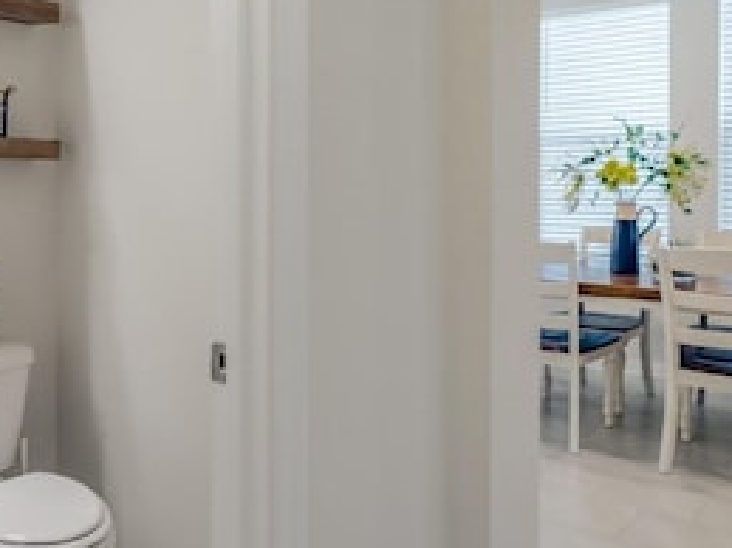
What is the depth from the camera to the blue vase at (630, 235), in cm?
370.9
